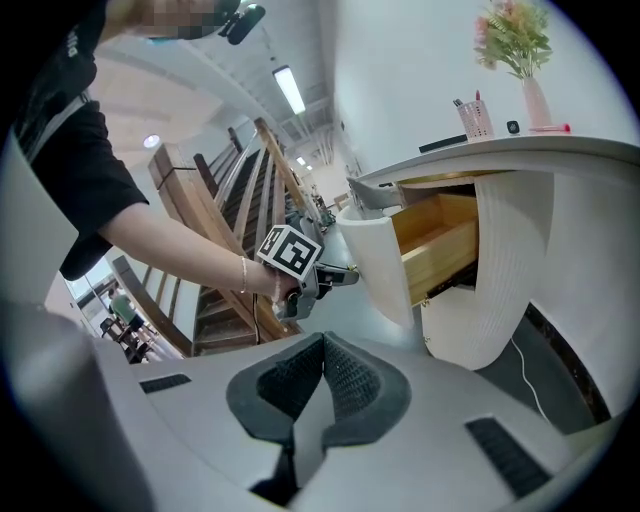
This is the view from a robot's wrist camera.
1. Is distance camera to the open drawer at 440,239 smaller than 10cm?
no
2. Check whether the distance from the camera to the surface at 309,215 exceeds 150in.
no
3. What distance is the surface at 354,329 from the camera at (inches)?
Its depth is about 36.4in.
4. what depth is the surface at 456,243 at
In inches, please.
The depth is 8.3in.
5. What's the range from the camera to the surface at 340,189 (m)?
The camera is 4.219m from the surface at 340,189.
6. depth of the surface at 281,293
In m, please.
Around 0.256m.
